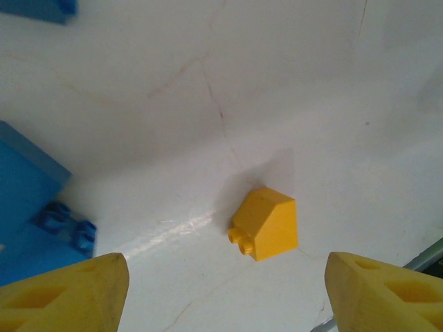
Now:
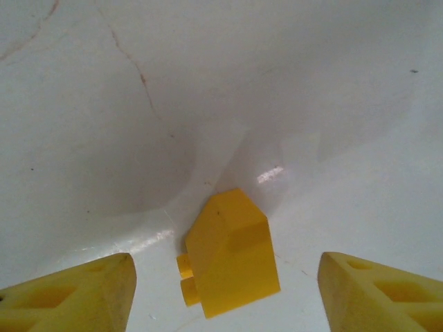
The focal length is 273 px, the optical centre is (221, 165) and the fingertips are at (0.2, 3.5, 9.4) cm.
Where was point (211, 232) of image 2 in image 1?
[258, 210]
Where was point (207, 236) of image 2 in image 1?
[255, 213]
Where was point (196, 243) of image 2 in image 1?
[245, 218]
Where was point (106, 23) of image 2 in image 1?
[207, 81]
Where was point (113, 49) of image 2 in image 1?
[208, 96]
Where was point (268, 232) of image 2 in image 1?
[294, 208]
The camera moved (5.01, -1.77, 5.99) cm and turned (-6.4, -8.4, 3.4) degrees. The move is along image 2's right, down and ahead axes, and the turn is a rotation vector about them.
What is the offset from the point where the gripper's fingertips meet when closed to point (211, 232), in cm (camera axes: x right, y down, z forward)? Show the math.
Match in image 1: (258, 210)
Lens distortion: small
Without the rotation = (258, 210) rotated by (6.4, 8.4, -3.4) degrees = (301, 176)
Disparity in x = 301 − 211 = 90 px
Pixels from centre = 301 − 221 = 80 px
Depth = (focal length × move right − pixels from centre × move ahead) ÷ disparity = (273 × 5.01 − 80 × 5.99) ÷ 90 = (1367.73 − 479.2) ÷ 90 = 888.53 ÷ 90 = 9.9 cm
Right of the camera = (x − centre x) × depth ÷ focal length = (211 − 221) × 9.9 ÷ 273 = -0.4 cm
Down from the camera = (y − centre y) × depth ÷ focal length = (232 − 165) × 9.9 ÷ 273 = 2.4 cm
From the fingertips = (right, down, depth) − fingertips = (-0.4, 2.4, 9.9) − (0.2, 3.5, 9.4) = (-0.6, -1.1, 0.5) cm
Between the fingers? maybe
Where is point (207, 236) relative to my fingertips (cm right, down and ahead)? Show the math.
Match in image 1: (255, 213)
Lens distortion: small
Without the rotation = (255, 213) rotated by (6.4, 8.4, -3.4) degrees = (298, 180)
Disparity in x = 298 − 207 = 91 px
Pixels from centre = 298 − 221 = 77 px
Depth = (focal length × move right − pixels from centre × move ahead) ÷ disparity = (273 × 5.01 − 77 × 5.99) ÷ 91 = (1367.73 − 461.23) ÷ 91 = 906.5 ÷ 91 = 10.0 cm
Right of the camera = (x − centre x) × depth ÷ focal length = (207 − 221) × 10.0 ÷ 273 = -0.5 cm
Down from the camera = (y − centre y) × depth ÷ focal length = (236 − 165) × 10.0 ÷ 273 = 2.6 cm
From the fingertips = (right, down, depth) − fingertips = (-0.5, 2.6, 10.0) − (0.2, 3.5, 9.4) = (-0.7, -0.9, 0.6) cm
Between the fingers? maybe
